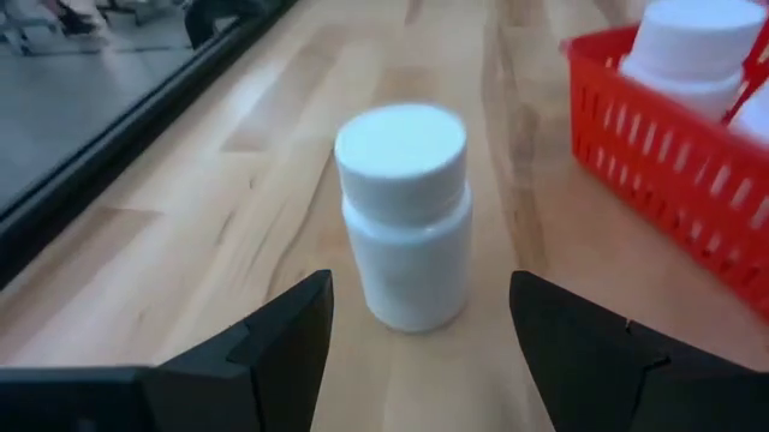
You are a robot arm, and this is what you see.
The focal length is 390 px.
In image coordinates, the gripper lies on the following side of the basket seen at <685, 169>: left.
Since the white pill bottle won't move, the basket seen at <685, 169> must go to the left in the image to meet it.
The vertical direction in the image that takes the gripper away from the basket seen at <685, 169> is down.
